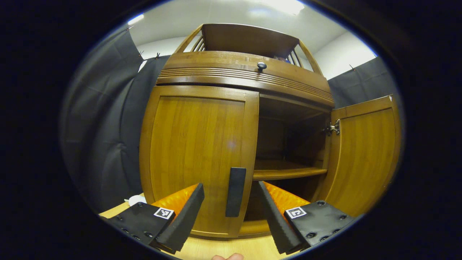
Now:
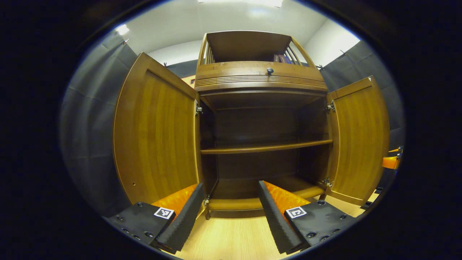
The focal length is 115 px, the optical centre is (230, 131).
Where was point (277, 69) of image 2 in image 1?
[272, 66]
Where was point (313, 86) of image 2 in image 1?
[317, 96]
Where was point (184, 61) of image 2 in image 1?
hidden
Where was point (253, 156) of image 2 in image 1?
hidden
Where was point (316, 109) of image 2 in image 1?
[313, 128]
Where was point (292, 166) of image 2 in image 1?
hidden
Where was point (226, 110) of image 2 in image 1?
hidden
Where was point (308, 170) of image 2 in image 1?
hidden
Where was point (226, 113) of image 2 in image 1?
hidden
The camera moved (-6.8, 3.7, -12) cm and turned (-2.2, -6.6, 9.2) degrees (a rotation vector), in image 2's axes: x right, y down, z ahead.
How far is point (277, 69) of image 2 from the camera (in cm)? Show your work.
Same point in image 1: (272, 66)
Lens distortion: too large to triangulate
Depth by eye: about 36.7 cm
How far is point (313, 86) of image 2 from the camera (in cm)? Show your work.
Same point in image 1: (317, 96)
Lens distortion: too large to triangulate
Depth by eye: about 34.8 cm
